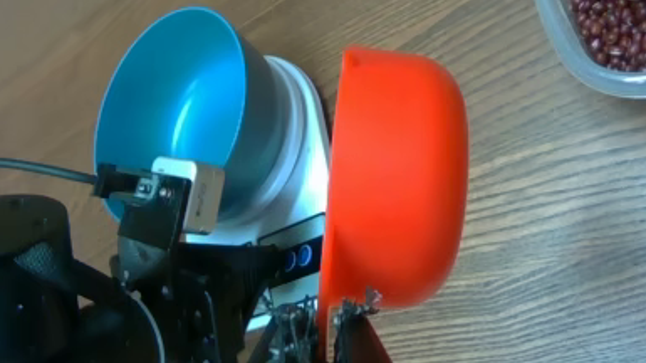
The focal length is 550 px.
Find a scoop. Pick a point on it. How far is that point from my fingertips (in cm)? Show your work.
Where the fingertips would meet: pixel (333, 335), depth ≈ 9.5 cm
Scoop: pixel (390, 173), depth ≈ 10.6 cm
Forward = object depth - fingertip depth = 10.6 - 9.5 = 1.1 cm
Right of the fingertips ≈ 1.1 cm
Down from the fingertips ≈ -2.7 cm
Total distance = √(forward² + right² + down²) = √(1.1² + 1.1² + (-2.7)²) = 3.1 cm
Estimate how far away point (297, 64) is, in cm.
47.3
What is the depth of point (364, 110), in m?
0.110
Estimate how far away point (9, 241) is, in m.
0.224
